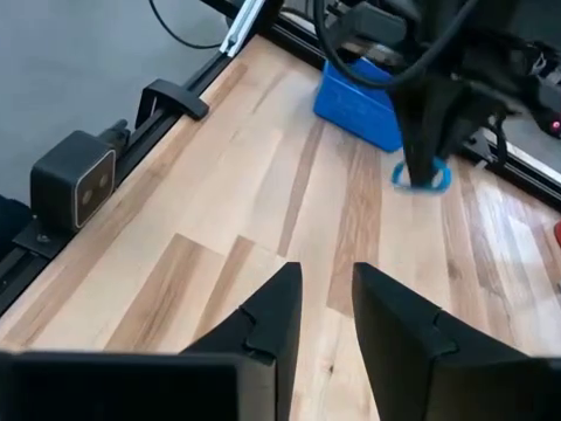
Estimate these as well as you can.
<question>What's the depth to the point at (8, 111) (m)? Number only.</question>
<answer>1.336</answer>
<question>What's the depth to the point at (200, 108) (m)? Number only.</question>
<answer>0.388</answer>
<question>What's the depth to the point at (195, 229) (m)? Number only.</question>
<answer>0.298</answer>
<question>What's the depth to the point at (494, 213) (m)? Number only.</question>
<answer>0.540</answer>
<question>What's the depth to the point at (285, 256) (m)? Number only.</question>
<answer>0.320</answer>
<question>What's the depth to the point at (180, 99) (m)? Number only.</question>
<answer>0.378</answer>
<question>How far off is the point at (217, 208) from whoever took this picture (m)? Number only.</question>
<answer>0.321</answer>
